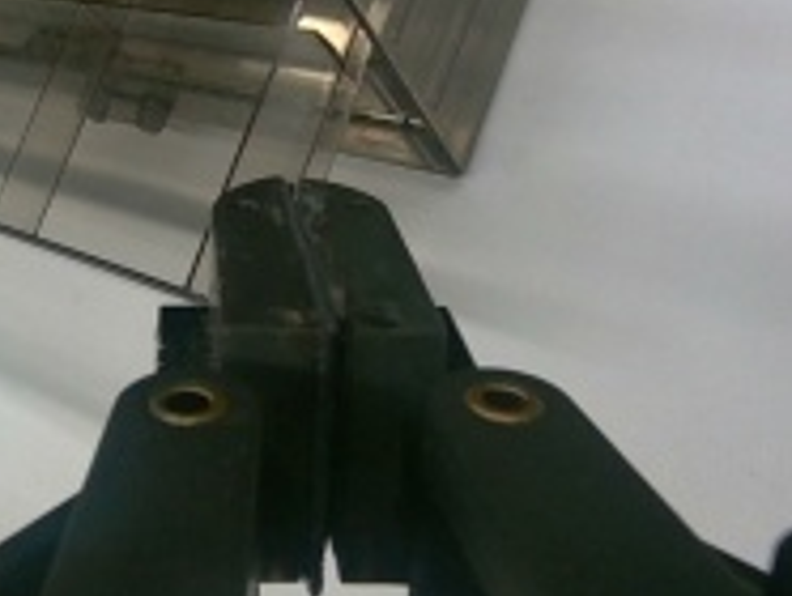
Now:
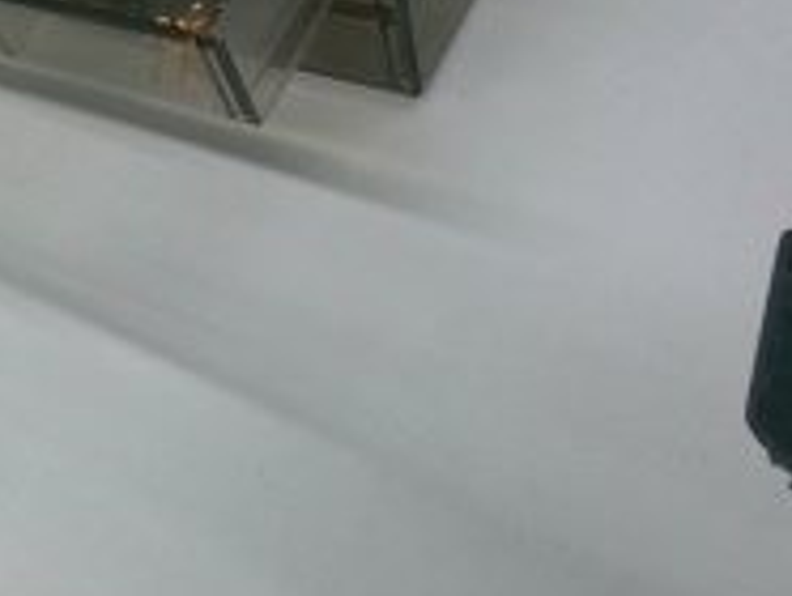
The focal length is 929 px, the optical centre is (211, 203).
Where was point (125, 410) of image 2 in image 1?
hidden
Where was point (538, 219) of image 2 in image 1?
[603, 318]
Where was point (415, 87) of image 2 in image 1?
[454, 169]
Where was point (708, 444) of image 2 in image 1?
out of view
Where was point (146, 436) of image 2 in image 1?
hidden
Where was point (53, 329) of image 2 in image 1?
hidden
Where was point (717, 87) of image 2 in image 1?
out of view
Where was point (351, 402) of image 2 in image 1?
hidden
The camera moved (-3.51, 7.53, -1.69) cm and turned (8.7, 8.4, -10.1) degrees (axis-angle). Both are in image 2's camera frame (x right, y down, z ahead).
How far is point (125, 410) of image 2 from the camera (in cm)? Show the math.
Match in image 1: hidden, so can't triangulate
Depth by eye ≈ 26.0 cm
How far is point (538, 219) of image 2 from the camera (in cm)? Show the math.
Match in image 1: (603, 318)
Lens distortion: small
Corrected for the turn = (603, 318) rotated by (-8.7, -8.4, 10.1) degrees = (424, 511)
Parallax in y = 511 - 219 = 292 px
Pixels from centre = 511 - 203 = 308 px
Depth = (focal length × move down - pixels from centre × move ahead) / parallax = (929 × 7.53 - 308 × (-1.69)) / 292 = (6995.37 - (-520.52)) / 292 = 7515.89 / 292 = 25.7 cm
